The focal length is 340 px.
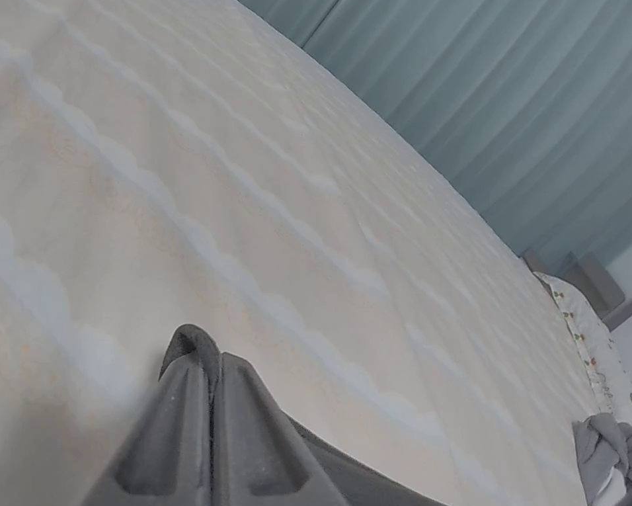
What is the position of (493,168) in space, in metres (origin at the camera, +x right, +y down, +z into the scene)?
(0.731, -0.306, 1.355)

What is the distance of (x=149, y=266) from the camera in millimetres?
124

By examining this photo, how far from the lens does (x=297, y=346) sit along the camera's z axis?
160 millimetres

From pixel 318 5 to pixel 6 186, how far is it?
4.425 ft

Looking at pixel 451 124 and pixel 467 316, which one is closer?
pixel 467 316

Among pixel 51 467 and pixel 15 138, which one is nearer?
pixel 51 467

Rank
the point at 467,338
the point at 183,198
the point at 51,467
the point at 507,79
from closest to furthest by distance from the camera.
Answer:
the point at 51,467, the point at 183,198, the point at 467,338, the point at 507,79

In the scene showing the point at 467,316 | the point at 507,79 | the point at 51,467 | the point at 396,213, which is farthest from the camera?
the point at 507,79

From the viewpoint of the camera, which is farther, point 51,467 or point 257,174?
point 257,174

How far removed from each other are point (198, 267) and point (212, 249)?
0.015 meters

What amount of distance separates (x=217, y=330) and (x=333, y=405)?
64 mm

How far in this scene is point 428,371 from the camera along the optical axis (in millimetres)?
239

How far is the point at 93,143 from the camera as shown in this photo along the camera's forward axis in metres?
0.133

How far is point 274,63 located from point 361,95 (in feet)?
2.794

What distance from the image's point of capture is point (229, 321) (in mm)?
140

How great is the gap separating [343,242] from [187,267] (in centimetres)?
14.0

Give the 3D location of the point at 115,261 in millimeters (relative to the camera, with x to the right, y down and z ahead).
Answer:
(-73, 5, 113)

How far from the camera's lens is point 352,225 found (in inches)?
11.24

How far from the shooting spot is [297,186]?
26.2cm

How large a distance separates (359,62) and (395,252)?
1125mm

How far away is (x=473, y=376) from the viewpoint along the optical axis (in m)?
0.292

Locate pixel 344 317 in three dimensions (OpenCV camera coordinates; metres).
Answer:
(0.016, 0.036, 0.201)

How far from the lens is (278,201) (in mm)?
226
